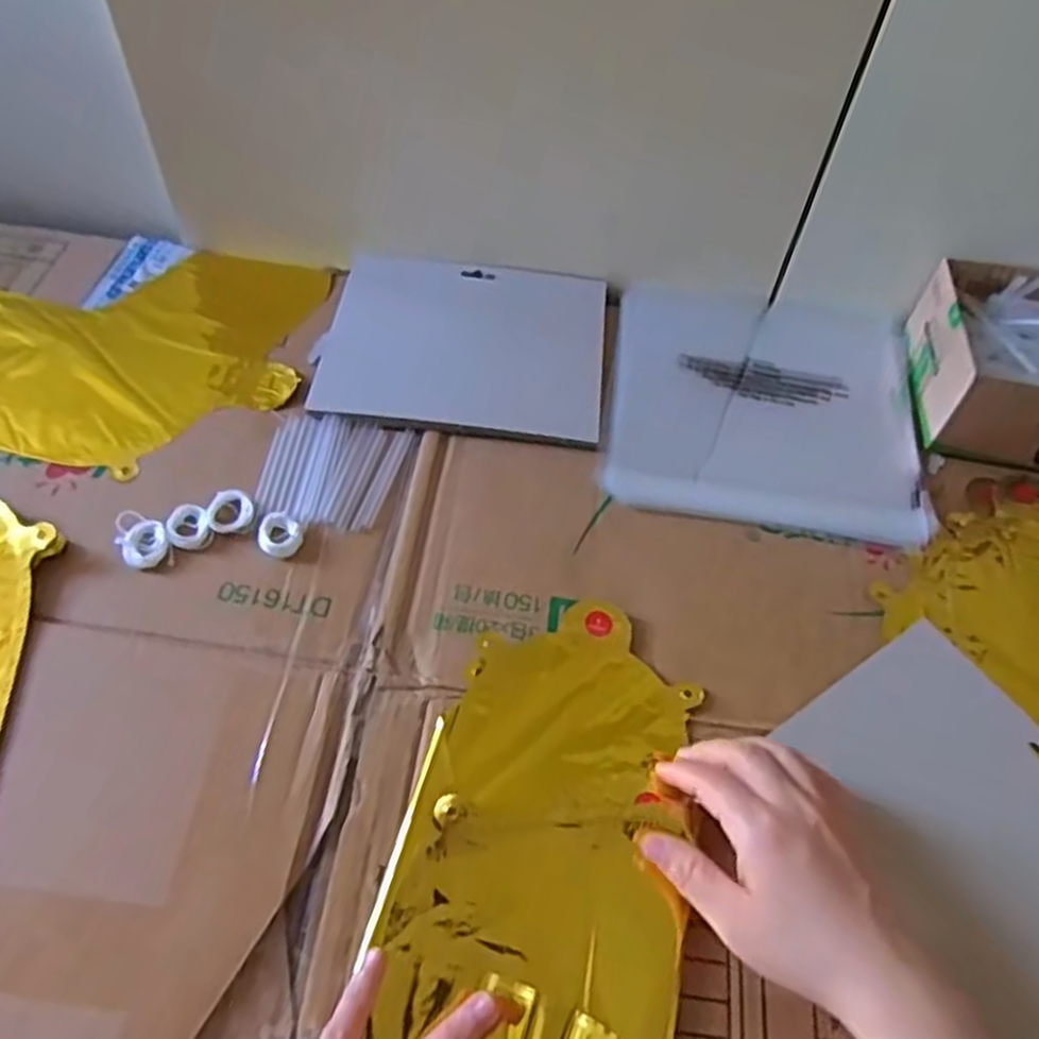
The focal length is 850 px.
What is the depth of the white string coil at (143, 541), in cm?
48.6
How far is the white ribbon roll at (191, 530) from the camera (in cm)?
49.3
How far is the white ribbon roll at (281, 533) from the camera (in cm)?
49.4
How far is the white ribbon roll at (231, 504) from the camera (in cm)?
50.0
